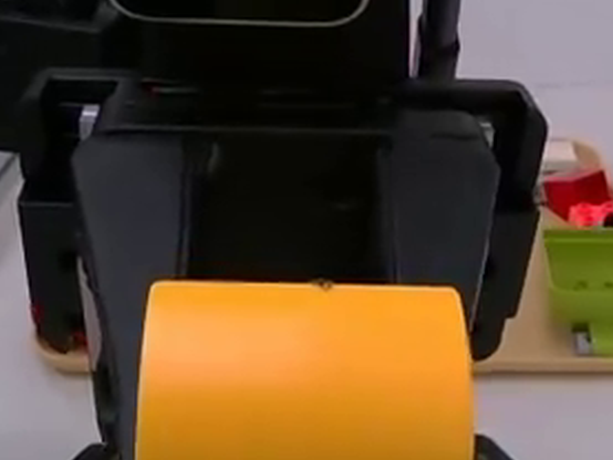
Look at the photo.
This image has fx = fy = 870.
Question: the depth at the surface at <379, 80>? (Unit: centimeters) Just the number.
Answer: 16.8

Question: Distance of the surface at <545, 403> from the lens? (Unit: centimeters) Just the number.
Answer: 46.9

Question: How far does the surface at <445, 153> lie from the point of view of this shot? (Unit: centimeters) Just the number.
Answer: 14.9

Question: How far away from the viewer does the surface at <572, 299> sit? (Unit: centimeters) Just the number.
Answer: 47.7

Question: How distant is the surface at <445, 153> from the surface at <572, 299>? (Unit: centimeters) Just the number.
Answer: 35.2

